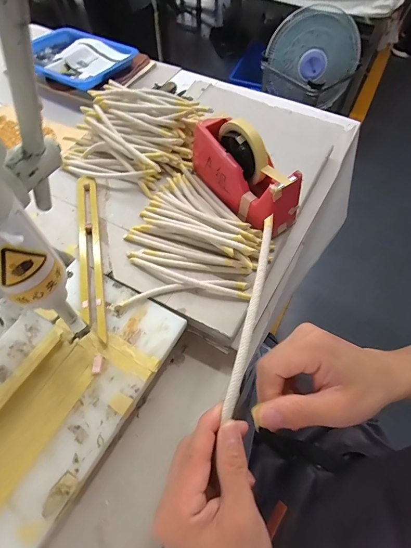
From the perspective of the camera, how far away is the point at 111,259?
47.1cm

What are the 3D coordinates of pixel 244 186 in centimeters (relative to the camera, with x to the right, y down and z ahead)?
(5.8, -13.1, 46.9)

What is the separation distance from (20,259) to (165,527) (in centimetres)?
21.3

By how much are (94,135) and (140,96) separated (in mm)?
111

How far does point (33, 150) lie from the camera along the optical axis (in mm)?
265

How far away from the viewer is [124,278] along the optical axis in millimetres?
457

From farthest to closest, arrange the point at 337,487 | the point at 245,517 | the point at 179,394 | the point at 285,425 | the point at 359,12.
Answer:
1. the point at 359,12
2. the point at 179,394
3. the point at 337,487
4. the point at 285,425
5. the point at 245,517

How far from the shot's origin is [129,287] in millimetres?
449

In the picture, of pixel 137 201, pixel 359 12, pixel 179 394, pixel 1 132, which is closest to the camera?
pixel 179 394

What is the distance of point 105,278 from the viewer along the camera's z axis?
1.489 ft

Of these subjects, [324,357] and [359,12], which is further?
[359,12]

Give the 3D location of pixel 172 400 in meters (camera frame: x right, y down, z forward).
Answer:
(-0.045, 0.176, 0.434)

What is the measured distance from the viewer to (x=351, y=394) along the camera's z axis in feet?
0.790

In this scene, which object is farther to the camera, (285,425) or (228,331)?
(228,331)

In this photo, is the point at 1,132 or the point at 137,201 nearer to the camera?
the point at 137,201

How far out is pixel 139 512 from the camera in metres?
0.366

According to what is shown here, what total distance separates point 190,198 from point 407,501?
44.1 centimetres

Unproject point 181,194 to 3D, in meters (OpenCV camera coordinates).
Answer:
(-0.040, -0.130, 0.513)

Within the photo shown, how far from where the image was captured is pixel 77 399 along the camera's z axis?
0.369 metres

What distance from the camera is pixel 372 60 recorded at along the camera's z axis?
1609 millimetres

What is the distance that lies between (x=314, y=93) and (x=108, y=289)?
4.472 feet

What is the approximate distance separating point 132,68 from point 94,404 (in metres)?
0.808

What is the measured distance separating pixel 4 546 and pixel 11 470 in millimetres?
63
